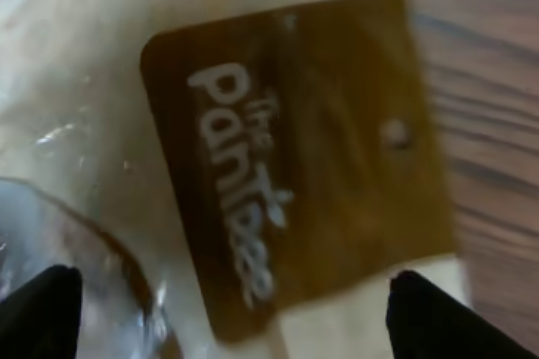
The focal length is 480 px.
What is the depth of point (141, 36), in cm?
11.9
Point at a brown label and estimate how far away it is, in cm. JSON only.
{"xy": [285, 149], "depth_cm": 12.0}
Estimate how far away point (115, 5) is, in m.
0.117
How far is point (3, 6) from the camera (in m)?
0.120
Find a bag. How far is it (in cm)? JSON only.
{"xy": [257, 46], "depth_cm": 11.7}
